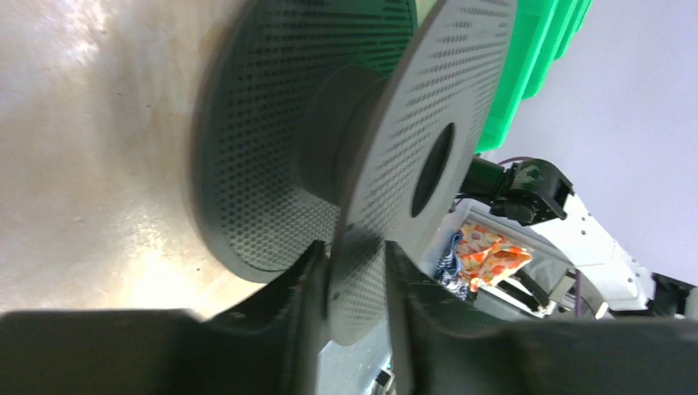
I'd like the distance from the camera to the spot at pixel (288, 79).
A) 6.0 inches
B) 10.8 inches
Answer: A) 6.0 inches
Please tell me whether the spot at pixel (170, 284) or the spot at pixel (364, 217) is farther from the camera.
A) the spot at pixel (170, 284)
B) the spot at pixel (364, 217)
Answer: A) the spot at pixel (170, 284)
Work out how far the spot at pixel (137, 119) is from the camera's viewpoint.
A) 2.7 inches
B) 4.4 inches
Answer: B) 4.4 inches
